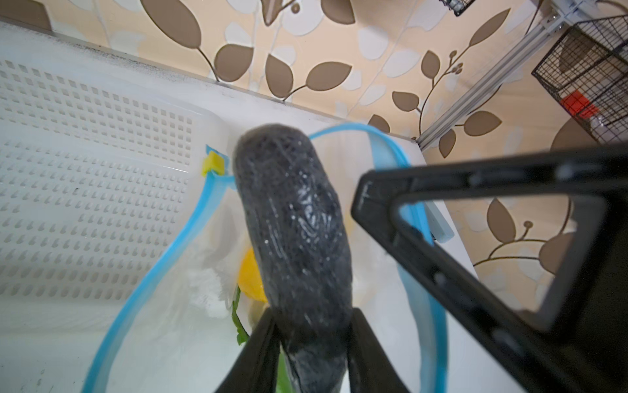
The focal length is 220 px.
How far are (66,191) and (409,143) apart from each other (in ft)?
2.585

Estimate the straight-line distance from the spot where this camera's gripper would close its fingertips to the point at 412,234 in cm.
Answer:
5.9

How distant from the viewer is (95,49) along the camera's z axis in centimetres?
39.7

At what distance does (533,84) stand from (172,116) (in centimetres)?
79.2

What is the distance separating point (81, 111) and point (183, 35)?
9.92 inches

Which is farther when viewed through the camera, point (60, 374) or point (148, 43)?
point (148, 43)

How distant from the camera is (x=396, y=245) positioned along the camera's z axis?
0.215 feet

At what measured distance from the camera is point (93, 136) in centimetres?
30.1

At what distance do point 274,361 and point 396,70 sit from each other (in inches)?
25.31

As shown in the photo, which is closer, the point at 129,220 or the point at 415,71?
the point at 129,220

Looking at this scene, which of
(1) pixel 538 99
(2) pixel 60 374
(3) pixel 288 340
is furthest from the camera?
(1) pixel 538 99

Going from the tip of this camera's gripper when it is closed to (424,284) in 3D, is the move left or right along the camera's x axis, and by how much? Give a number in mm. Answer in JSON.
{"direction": "right", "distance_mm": 32}

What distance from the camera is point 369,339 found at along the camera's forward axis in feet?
0.241

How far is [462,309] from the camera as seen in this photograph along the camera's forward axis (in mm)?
55

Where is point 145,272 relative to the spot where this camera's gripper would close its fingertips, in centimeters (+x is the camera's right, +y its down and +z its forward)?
(-20.8, 3.8, 17.8)

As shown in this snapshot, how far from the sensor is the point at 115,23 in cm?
40.2

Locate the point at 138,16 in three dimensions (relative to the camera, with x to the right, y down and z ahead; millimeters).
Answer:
(-320, -308, 399)

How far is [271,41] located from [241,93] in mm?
122

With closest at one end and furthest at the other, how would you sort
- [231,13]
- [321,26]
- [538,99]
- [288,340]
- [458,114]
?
[288,340], [231,13], [321,26], [538,99], [458,114]

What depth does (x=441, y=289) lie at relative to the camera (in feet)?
0.193

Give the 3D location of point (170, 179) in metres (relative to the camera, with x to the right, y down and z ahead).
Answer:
(-0.221, -0.024, 0.337)

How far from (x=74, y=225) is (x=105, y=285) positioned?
0.268ft

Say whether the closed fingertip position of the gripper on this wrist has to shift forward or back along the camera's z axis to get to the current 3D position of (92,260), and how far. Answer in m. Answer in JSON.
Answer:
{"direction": "forward", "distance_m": 0.163}

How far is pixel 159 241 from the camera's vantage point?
294 mm

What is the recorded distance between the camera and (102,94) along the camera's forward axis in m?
0.269

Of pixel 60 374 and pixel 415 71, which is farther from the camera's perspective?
pixel 415 71

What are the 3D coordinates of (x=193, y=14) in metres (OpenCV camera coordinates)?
(-0.224, -0.318, 0.409)
